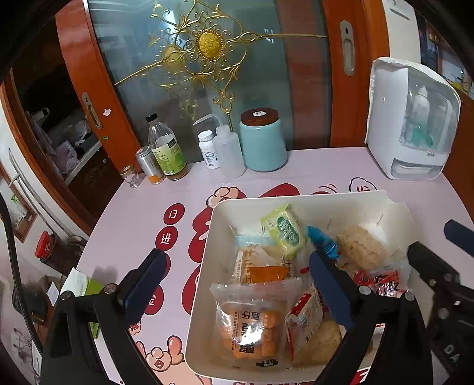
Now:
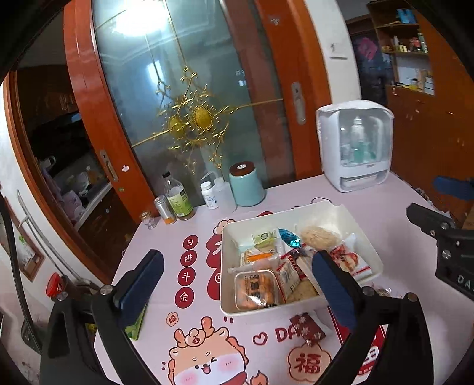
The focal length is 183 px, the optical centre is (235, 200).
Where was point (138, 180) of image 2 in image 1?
[122, 127]
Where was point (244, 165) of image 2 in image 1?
[263, 112]
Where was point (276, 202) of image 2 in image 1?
[301, 172]
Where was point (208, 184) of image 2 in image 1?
[208, 133]
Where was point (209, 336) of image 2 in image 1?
[176, 364]
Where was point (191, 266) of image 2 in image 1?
[167, 251]
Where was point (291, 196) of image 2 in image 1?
[324, 167]
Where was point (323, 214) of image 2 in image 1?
[374, 211]
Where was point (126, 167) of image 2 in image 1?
[108, 111]
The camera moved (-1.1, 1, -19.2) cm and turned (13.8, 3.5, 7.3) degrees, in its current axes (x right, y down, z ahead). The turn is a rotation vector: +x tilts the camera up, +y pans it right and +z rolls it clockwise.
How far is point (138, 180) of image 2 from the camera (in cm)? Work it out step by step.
Same point in image 1: (122, 127)
Lens distortion: too large to triangulate
Estimated depth ~ 66.6 cm
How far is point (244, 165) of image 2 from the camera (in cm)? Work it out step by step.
Same point in image 1: (263, 112)
Lens distortion: too large to triangulate
Estimated depth ~ 61.3 cm
